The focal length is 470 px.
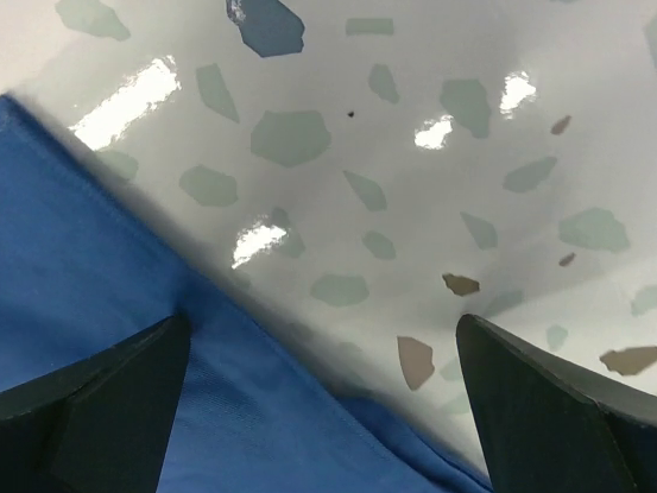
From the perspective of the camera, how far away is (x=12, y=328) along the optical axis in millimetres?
151

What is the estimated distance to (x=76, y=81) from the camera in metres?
0.11

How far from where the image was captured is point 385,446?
17.4 cm

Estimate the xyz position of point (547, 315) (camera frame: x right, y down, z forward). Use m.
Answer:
(0.071, 0.022, 0.150)

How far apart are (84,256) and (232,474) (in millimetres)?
104

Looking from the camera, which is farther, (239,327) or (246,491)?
(246,491)

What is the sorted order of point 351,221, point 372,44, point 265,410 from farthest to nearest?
point 265,410, point 351,221, point 372,44

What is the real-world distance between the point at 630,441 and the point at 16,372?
17.8cm

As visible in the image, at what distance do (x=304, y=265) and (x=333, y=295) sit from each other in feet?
0.05

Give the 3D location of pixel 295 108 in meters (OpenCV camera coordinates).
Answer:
(-0.008, -0.033, 0.112)

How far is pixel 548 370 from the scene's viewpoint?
95 millimetres

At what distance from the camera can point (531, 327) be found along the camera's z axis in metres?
0.15

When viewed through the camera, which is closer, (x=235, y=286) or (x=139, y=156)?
(x=139, y=156)

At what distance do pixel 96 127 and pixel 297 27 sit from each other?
5.5 cm

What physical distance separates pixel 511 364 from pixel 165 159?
98 mm

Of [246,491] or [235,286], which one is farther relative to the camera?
[246,491]

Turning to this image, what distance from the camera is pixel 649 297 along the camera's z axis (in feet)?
0.48

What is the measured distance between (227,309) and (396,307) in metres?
0.05

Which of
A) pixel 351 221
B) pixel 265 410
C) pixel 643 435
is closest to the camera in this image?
pixel 643 435

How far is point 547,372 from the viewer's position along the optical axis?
0.09 metres

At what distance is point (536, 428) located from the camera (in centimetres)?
9.3

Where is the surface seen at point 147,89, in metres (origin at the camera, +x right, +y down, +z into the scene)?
(-0.042, -0.037, 0.110)

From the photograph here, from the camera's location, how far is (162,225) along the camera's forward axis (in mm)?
131
